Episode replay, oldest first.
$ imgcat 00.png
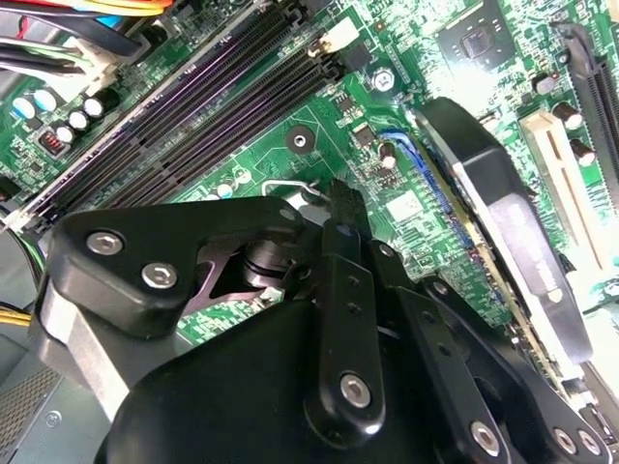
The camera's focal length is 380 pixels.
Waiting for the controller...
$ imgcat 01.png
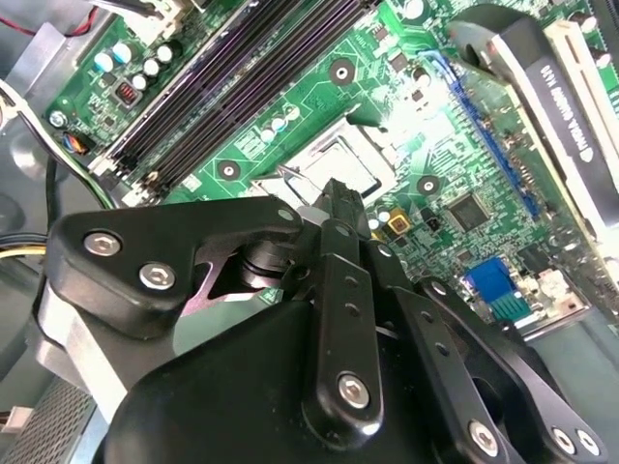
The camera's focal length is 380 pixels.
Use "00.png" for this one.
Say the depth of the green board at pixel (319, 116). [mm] 150
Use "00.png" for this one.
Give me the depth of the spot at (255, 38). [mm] 130
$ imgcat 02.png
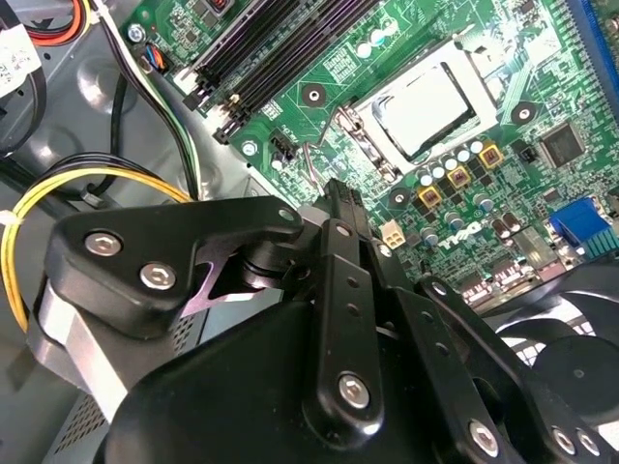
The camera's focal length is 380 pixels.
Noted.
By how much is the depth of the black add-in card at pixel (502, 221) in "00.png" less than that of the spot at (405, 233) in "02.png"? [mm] 143
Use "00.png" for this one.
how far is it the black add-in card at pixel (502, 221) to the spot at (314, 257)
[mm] 50
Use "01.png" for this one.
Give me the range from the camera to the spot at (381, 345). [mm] 89
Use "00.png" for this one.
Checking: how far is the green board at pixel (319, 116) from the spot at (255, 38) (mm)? 37
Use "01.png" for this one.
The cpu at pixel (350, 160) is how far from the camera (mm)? 193
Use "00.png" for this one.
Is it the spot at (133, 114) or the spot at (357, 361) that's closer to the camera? spot at (357, 361)
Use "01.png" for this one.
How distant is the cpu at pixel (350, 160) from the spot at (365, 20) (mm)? 63
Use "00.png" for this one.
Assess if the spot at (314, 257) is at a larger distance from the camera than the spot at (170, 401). Yes.
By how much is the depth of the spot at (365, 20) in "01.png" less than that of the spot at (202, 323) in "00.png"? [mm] 54
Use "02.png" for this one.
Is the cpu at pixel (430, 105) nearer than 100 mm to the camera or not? No.
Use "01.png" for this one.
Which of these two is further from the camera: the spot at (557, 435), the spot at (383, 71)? spot at (383, 71)
